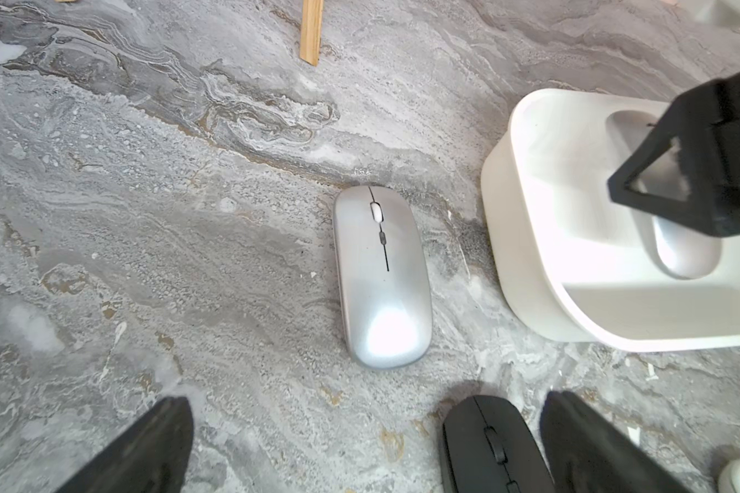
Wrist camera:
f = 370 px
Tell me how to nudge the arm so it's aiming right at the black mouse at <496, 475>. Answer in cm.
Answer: 6.6 centimeters to the right, 11.9 centimeters down
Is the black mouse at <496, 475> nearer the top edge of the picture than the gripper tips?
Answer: nope
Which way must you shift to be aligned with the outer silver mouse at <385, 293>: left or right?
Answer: right
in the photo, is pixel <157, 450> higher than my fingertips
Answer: nope
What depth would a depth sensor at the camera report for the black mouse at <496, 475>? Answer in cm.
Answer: 19.2 centimeters
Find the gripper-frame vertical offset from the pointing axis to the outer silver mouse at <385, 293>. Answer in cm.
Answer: 5.7 centimeters down
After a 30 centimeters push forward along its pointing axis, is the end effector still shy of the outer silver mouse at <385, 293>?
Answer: nope
